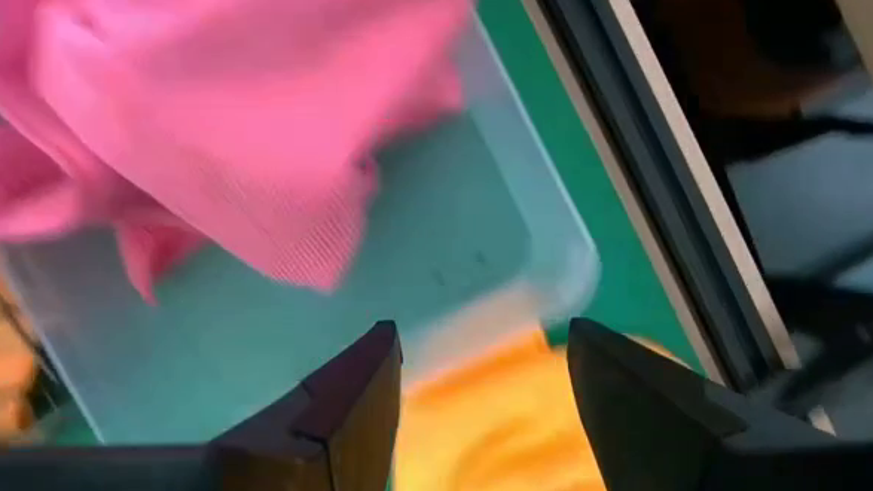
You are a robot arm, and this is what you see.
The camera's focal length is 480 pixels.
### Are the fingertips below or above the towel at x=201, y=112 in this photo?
below

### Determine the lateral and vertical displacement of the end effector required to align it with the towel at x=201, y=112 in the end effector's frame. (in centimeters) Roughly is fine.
left by 7 cm, up by 5 cm

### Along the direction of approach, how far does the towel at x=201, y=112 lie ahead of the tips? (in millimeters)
roughly 43 mm

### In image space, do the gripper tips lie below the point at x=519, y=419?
no

